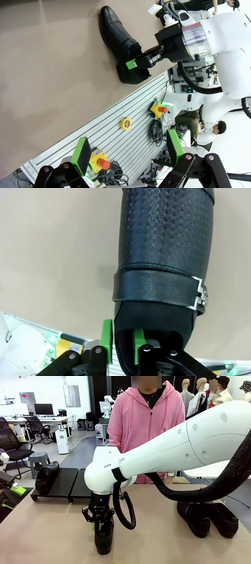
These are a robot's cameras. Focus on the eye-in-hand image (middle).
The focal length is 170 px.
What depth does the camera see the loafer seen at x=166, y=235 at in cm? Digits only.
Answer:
11.0
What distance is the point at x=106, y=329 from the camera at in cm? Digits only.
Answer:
12.7
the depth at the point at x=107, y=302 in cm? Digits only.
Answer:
23.4
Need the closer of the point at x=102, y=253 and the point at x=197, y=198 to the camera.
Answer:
point at x=197, y=198
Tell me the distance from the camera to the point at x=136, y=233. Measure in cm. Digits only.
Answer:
11.2
